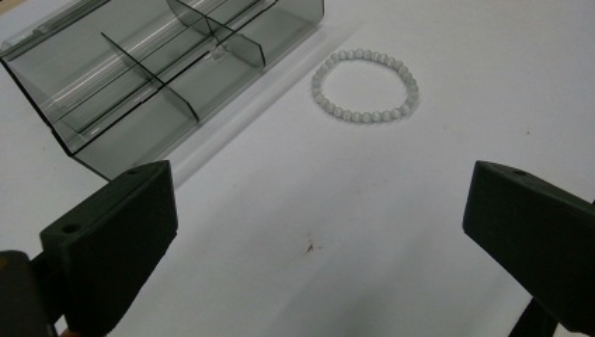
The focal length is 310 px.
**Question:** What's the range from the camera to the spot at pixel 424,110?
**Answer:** ~18.1cm

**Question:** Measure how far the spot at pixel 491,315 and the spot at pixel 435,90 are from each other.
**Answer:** ~12.5cm

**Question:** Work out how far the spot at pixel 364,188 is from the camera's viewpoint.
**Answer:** ~16.2cm

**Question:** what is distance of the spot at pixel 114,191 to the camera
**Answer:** ~7.2cm

